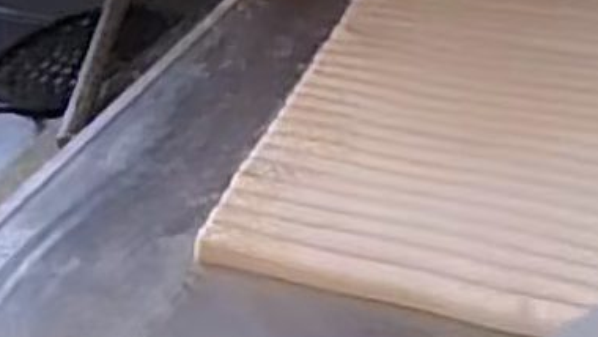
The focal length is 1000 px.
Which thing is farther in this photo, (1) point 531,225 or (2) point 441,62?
(2) point 441,62

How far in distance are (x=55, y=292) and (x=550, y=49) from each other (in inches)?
17.37

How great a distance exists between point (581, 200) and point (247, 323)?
0.798ft

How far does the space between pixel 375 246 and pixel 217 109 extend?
0.252m

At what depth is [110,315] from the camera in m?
0.694

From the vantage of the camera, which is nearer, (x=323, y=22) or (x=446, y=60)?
(x=446, y=60)

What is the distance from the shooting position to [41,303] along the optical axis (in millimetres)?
716

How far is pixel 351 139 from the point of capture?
30.24 inches

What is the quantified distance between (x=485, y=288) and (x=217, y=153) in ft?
0.901

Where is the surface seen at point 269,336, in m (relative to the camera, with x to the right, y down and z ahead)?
(-0.017, 0.105, 0.647)

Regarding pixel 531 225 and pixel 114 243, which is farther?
pixel 114 243

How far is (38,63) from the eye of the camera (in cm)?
123.3

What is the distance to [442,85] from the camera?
823 mm

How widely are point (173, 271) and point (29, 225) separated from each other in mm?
128

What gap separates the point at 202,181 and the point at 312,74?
0.452 feet

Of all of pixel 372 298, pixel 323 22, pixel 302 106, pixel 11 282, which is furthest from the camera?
pixel 323 22

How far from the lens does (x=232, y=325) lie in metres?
0.663

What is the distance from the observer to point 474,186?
711mm

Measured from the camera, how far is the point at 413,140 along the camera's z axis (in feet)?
2.493

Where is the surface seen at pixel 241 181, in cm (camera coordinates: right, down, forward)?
(-4.1, 0.9, 74.3)

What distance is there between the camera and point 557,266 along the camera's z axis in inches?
25.05

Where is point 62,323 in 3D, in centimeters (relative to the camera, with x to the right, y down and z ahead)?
(-15.4, 10.1, 69.8)

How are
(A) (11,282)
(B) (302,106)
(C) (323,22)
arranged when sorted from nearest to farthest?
(A) (11,282), (B) (302,106), (C) (323,22)
